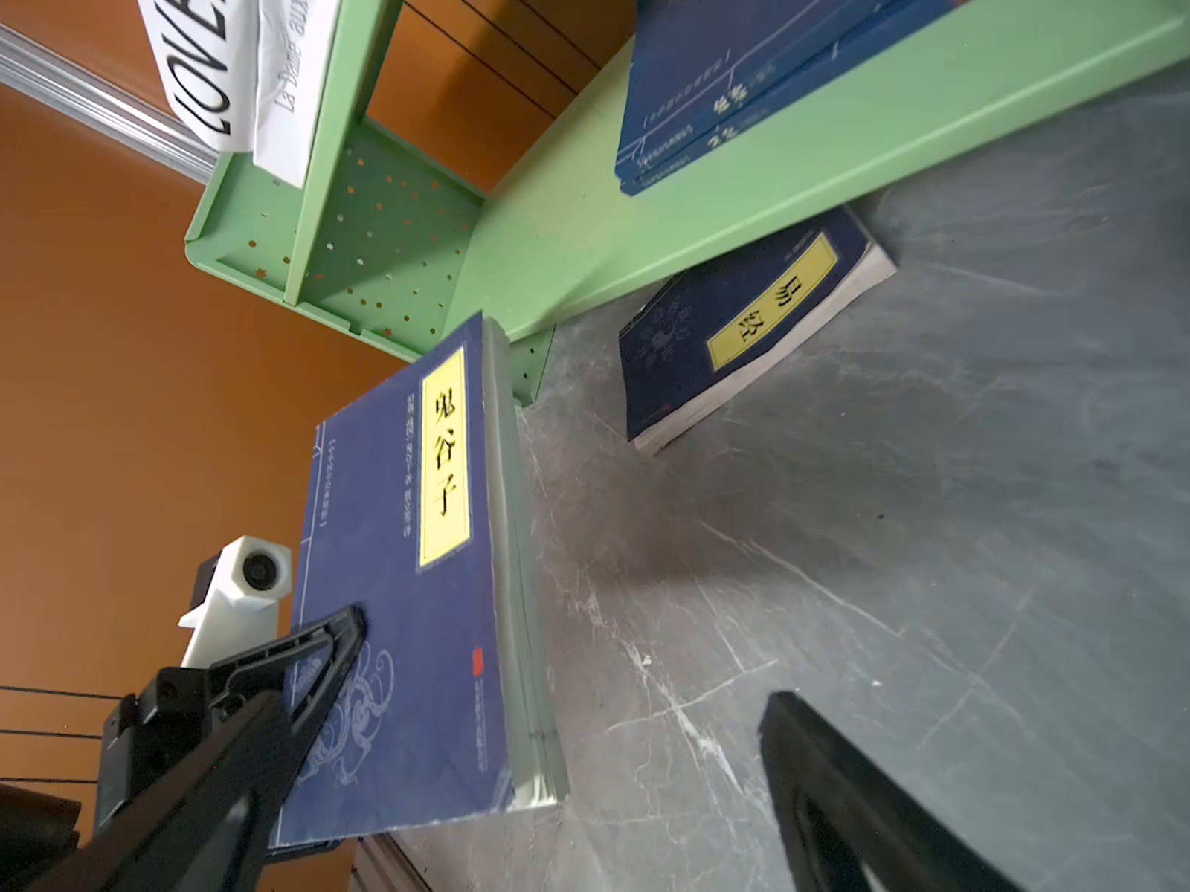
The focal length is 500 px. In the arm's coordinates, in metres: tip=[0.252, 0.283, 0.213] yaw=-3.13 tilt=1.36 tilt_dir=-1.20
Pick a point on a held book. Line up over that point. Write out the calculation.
Held book: at (413, 587)
Spot straight below the gripper: (997, 784)
Gap right in the image ~ -0.093 m
Gap up in the image ~ 0.060 m
Image right, in the arm's axes = (cos(yaw), sin(yaw)) = (cos(-3.13), sin(-3.13)) = (-1.000, -0.012)
Image up, in the arm's axes = (-sin(yaw), cos(yaw)) = (0.012, -1.000)
Move = gap right * image right + gap up * image up = -0.093 * (-1.000, -0.012) + 0.060 * (0.012, -1.000) = (0.094, -0.059) m
Goal = tip + move = (0.252, 0.283) + (0.094, -0.059) = (0.346, 0.224) m
Length of the move = sqrt(0.094**2 + (-0.059)**2) = 0.111 m
Already lined up (within 0.02 m)? 0.111 >= 0.02, so no
